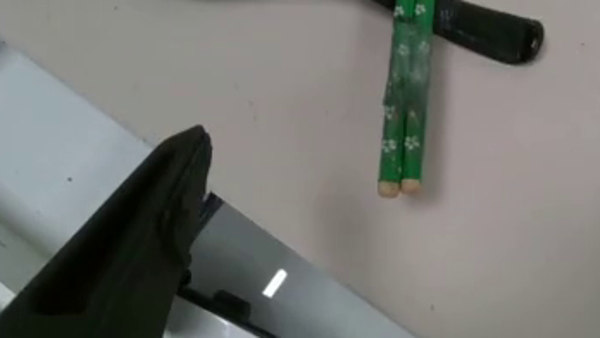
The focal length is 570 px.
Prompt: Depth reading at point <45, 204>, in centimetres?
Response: 65.8 cm

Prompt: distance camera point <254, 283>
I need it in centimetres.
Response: 85.2 cm

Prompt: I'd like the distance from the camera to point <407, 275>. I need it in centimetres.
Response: 19.8 cm

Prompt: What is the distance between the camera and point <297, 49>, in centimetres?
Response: 22.0 cm

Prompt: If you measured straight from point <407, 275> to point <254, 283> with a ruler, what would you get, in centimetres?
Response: 67.5 cm

